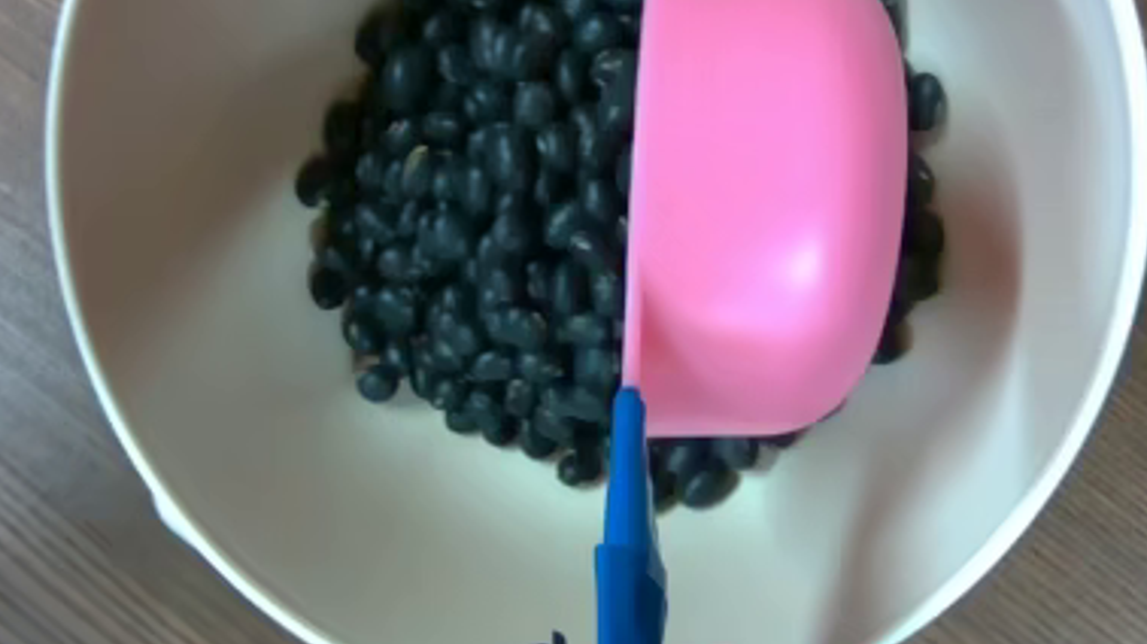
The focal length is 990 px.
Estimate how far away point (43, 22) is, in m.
0.269
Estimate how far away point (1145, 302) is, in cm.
23.1
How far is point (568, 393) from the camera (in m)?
0.197
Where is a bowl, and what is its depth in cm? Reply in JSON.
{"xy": [399, 536], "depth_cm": 18.9}
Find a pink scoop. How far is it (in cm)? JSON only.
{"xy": [772, 119], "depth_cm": 14.1}
